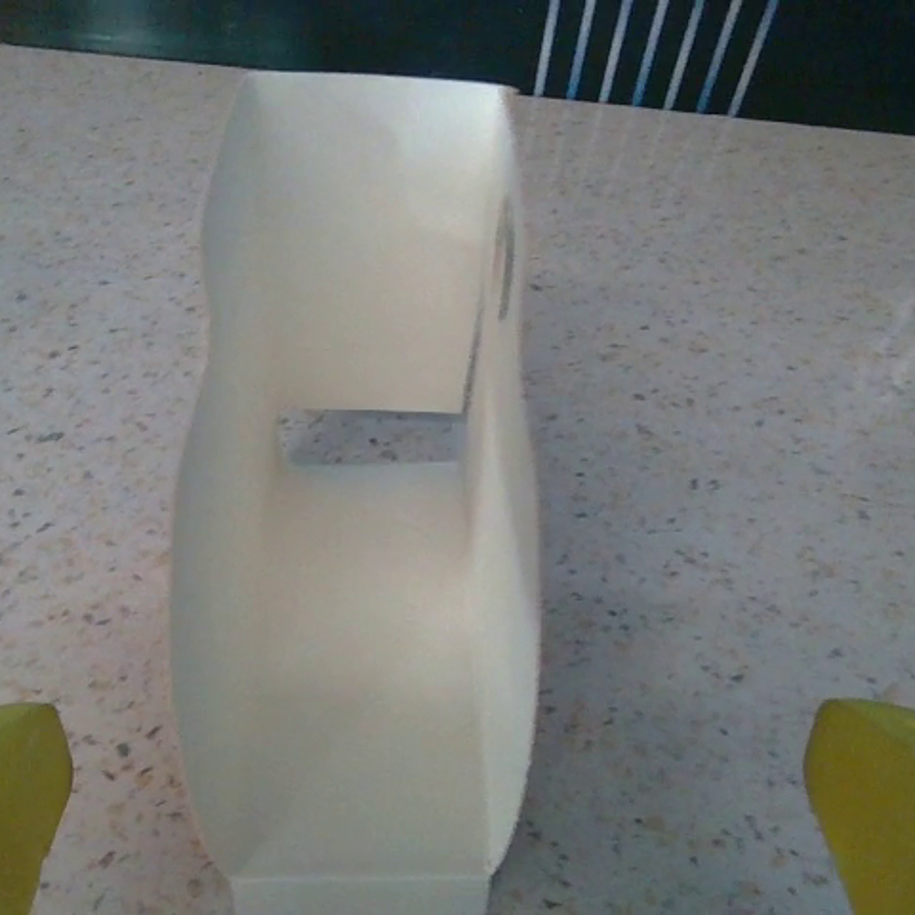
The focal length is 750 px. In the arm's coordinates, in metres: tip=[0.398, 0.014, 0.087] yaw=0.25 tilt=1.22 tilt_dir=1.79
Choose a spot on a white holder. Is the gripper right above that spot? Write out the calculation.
White holder: at (365, 630)
Where the gripper would land: (400, 895)
Offset right in the image ≈ -0.010 m
Offset up in the image ≈ 0.060 m
Image right, in the arm's axes = (cos(yaw), sin(yaw)) = (cos(0.25), sin(0.25)) = (0.969, 0.247)
Image up, in the arm's axes = (-sin(yaw), cos(yaw)) = (-0.247, 0.969)
Move = offset right × image right + offset up × image up = -0.010 × (0.969, 0.247) + 0.060 × (-0.247, 0.969) = (-0.025, 0.056) m
New position = tip + move = (0.398, 0.014) + (-0.025, 0.056) = (0.373, 0.070) m
Length of the move = √((-0.025)² + 0.056²) = 0.061 m
Lined up (within 0.02 m)? 0.061 ≥ 0.02, so no
